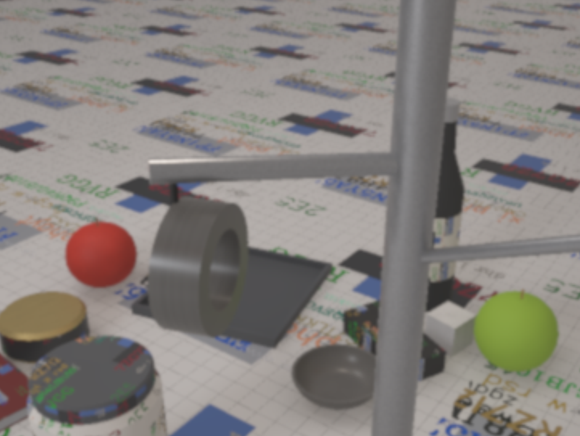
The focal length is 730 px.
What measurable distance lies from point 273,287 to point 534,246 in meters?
0.601

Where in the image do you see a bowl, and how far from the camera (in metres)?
(334, 375), 0.692 metres

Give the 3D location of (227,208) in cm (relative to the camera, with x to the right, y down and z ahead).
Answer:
(-2.3, -0.4, 27.2)

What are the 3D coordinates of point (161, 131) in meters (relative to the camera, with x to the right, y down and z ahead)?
(-0.229, -0.155, 1.330)

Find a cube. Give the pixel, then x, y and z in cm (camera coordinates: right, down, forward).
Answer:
[450, 327], at (15.9, 10.8, 71.0)

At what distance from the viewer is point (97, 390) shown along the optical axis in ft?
1.563

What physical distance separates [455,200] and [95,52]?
52.81 inches

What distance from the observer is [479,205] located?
105.0 cm

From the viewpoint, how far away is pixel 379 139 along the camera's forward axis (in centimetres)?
130.0

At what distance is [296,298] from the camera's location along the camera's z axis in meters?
0.819

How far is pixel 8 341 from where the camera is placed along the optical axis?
0.712m

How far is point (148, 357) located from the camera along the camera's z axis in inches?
19.94

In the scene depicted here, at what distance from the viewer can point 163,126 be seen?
4.443ft

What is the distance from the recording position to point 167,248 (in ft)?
0.847

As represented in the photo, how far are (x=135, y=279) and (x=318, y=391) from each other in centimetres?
29.7

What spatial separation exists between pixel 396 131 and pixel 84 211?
82.0 cm
